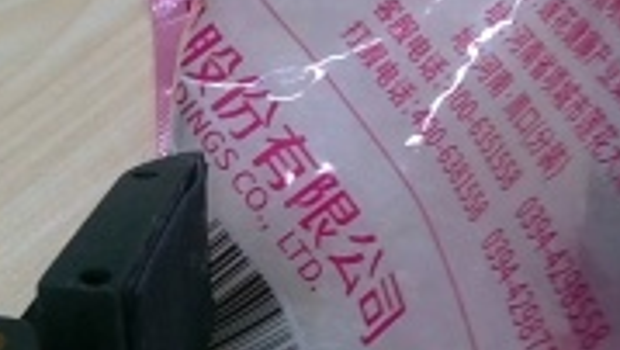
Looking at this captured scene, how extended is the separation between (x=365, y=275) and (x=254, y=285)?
0.015 meters

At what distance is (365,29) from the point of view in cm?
9.1

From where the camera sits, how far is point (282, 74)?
3.67 inches

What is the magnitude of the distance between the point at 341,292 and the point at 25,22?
0.134 meters

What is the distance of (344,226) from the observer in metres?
0.085

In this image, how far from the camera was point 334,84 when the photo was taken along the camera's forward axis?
0.295 ft

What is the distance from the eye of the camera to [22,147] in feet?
0.536

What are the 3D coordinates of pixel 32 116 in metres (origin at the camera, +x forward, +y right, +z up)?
(0.168, -0.060, 0.013)

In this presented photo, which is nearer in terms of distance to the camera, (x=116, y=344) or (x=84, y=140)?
(x=116, y=344)

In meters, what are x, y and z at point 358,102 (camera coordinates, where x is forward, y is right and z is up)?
(0.088, 0.006, 0.008)

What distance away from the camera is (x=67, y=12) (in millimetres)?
187

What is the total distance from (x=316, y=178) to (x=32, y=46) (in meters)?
0.118

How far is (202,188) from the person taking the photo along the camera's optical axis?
0.094 meters

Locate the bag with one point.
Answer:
[514,178]

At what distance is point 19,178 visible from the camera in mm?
159
